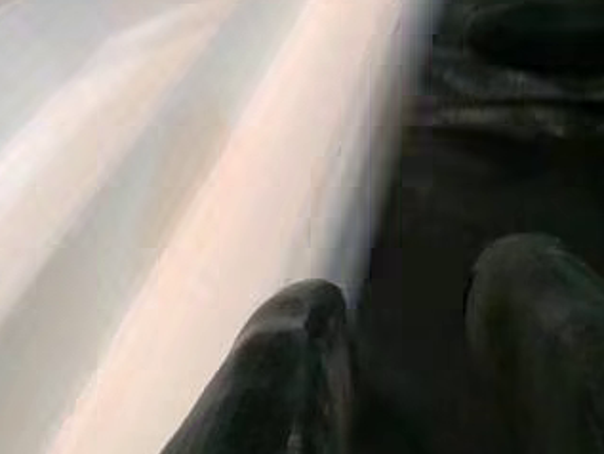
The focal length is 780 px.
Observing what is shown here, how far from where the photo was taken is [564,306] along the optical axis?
7.6cm

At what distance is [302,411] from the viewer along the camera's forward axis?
0.222 feet

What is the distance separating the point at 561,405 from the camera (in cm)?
6.9

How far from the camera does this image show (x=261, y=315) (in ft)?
0.280

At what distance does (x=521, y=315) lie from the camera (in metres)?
0.082

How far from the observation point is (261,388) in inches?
2.73
